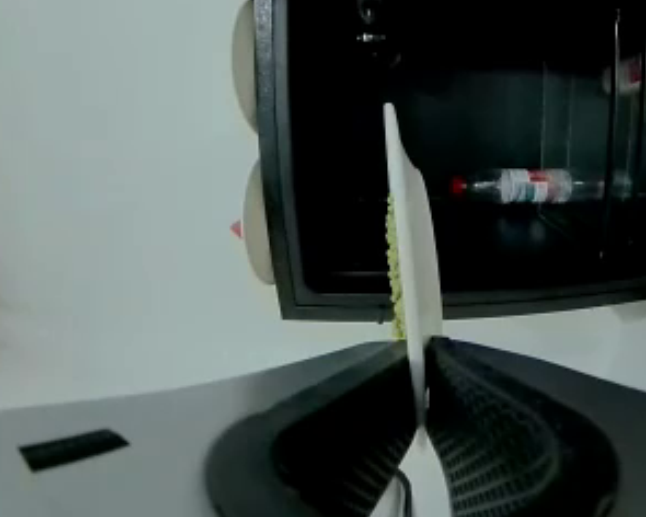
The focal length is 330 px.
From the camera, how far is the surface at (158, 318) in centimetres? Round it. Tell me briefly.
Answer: It's about 93 centimeters away.
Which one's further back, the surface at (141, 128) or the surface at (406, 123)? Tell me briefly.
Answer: My answer is the surface at (141, 128).
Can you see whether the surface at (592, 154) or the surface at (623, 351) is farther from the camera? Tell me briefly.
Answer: My answer is the surface at (623, 351).
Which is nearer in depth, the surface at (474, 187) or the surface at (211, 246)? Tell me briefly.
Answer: The surface at (474, 187).
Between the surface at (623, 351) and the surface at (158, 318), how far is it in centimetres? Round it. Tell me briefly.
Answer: Somewhere around 122 centimeters.
